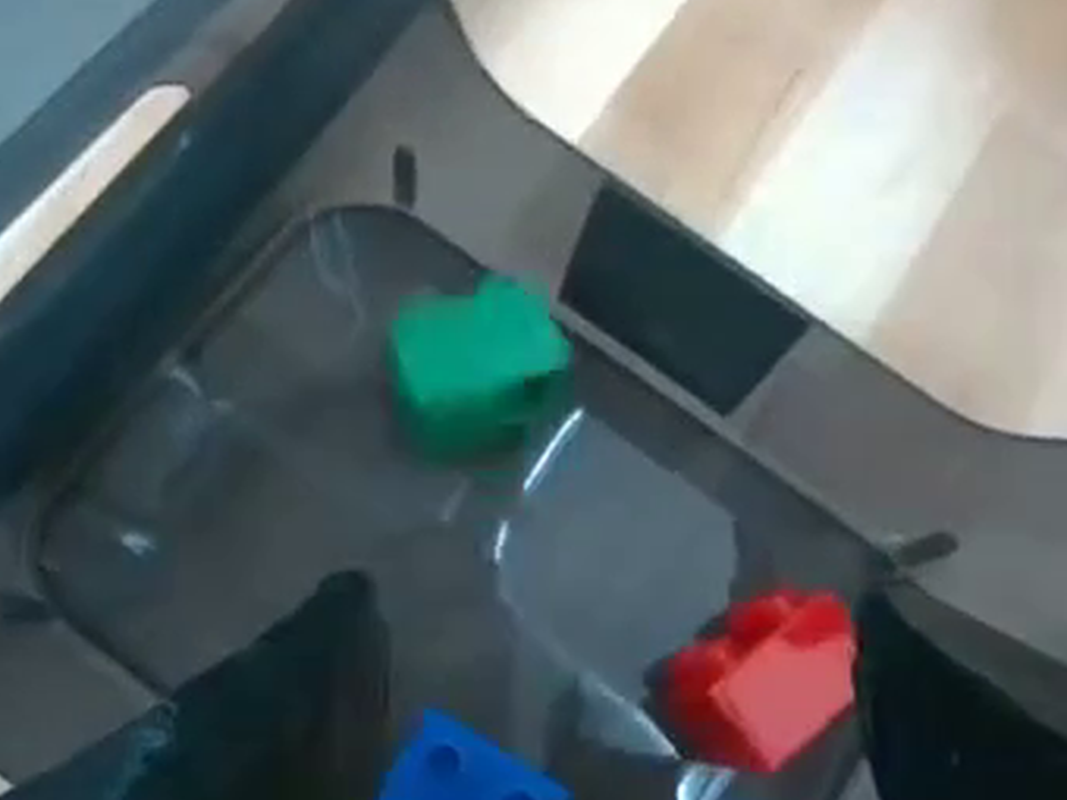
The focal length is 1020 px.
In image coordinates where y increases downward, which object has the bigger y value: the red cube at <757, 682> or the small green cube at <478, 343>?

the red cube

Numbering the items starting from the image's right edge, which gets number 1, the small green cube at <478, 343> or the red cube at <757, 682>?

the red cube

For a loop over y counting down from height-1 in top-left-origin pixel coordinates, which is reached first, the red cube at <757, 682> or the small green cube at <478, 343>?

the red cube

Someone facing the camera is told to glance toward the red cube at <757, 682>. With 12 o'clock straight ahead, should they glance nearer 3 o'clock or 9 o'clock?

9 o'clock

